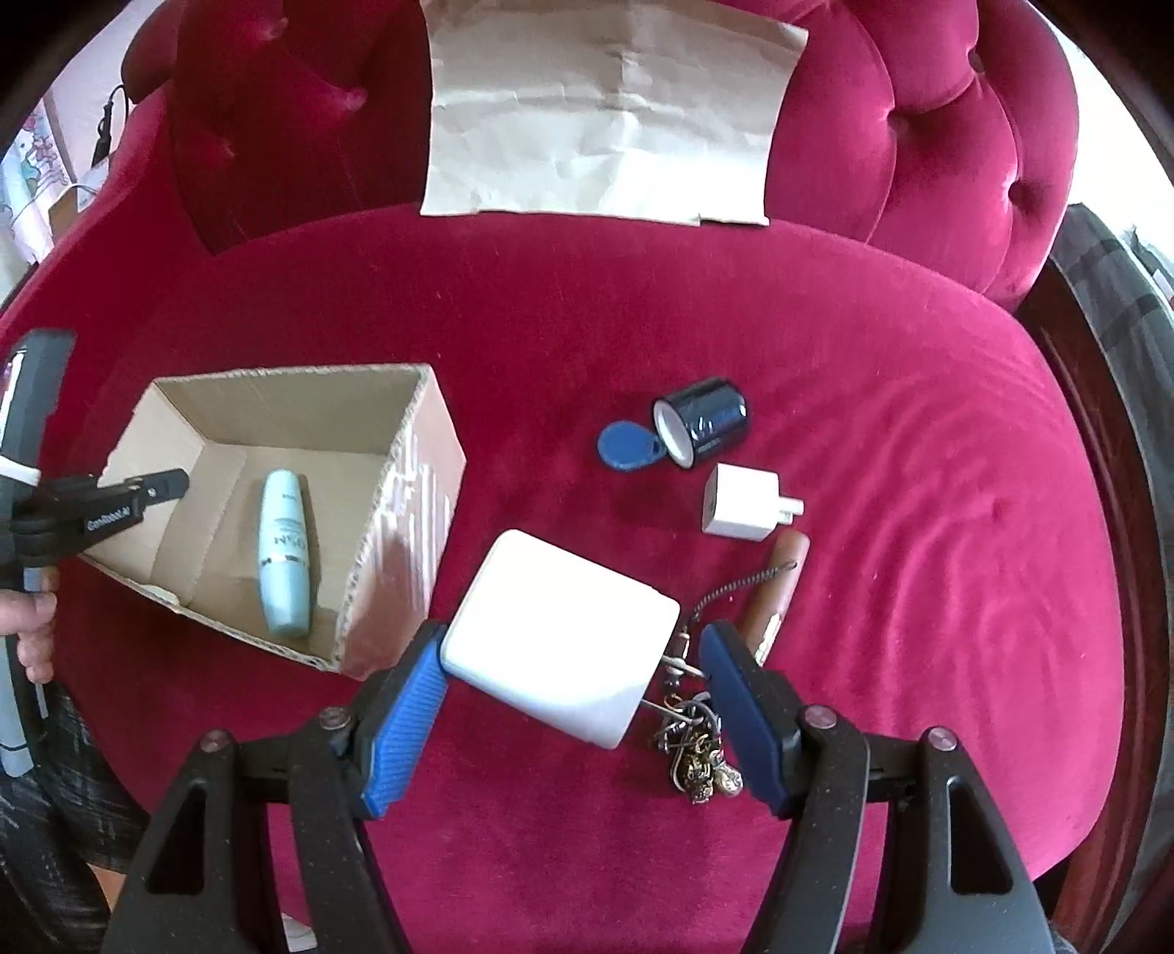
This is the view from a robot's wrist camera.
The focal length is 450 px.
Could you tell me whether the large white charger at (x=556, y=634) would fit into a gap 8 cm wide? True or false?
true
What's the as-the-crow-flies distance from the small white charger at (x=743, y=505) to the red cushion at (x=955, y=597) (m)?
~0.159 m
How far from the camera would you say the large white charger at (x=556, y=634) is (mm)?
~104 mm
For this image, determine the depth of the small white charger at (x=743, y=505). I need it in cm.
~18.7 cm
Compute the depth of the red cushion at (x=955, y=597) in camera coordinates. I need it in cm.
~19.4 cm
